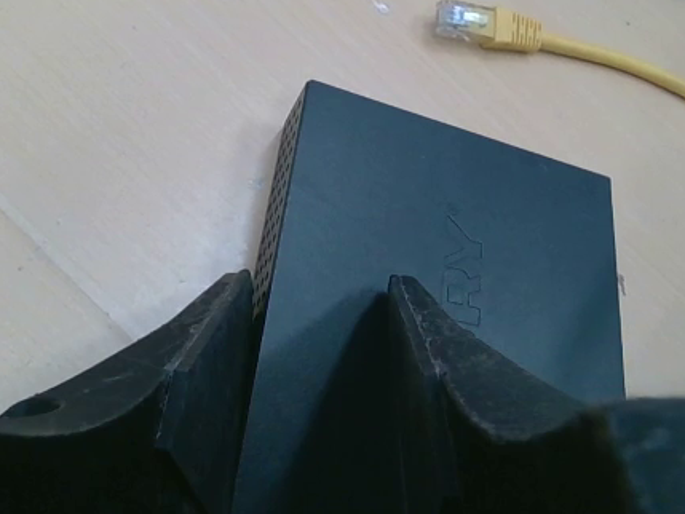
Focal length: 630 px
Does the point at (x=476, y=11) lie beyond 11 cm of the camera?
yes

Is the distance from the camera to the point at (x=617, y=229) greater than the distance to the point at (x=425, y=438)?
yes

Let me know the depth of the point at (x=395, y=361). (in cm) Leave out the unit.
12.7

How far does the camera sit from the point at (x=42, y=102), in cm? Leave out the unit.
16.1

